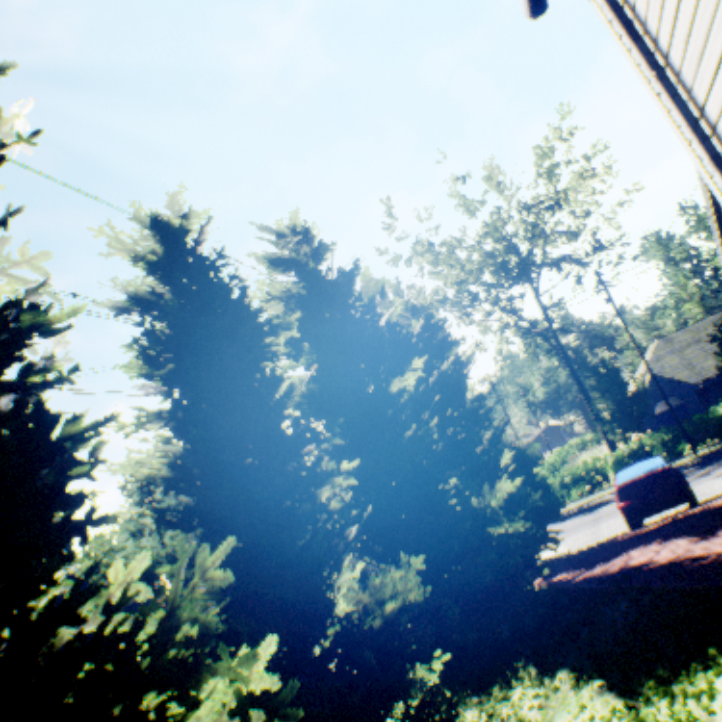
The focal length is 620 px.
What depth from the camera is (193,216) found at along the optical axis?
1034 cm

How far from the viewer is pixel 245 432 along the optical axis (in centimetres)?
837

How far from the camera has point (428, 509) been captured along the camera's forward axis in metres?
14.1

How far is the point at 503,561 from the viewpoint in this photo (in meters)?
12.2

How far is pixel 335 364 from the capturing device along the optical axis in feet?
46.4

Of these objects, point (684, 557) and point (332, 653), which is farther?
point (684, 557)

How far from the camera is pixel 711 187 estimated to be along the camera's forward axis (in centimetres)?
478

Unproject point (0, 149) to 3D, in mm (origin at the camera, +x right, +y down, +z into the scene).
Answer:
(-3661, -2186, 6251)

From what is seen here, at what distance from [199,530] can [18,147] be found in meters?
5.50

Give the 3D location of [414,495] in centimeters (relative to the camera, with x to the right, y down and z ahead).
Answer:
(118, 279, 1360)

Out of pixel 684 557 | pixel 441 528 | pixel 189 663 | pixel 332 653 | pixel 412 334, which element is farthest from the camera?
pixel 412 334

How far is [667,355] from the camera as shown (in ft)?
164

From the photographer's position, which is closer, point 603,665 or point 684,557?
point 603,665

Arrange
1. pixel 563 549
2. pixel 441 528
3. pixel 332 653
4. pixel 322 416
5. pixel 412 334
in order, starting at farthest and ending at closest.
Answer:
1. pixel 563 549
2. pixel 412 334
3. pixel 322 416
4. pixel 441 528
5. pixel 332 653

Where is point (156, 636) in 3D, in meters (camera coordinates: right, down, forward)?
(-1.14, 1.52, 3.76)

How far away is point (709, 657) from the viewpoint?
7.18 metres

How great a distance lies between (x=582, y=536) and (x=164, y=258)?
74.6 ft

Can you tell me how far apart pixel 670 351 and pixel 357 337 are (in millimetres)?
44096

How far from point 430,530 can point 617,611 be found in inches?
179

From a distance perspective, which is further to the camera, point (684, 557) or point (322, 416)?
point (322, 416)

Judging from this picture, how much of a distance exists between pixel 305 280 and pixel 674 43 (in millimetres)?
11941

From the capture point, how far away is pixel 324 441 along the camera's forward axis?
940 cm

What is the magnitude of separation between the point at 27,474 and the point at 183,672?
1456 millimetres
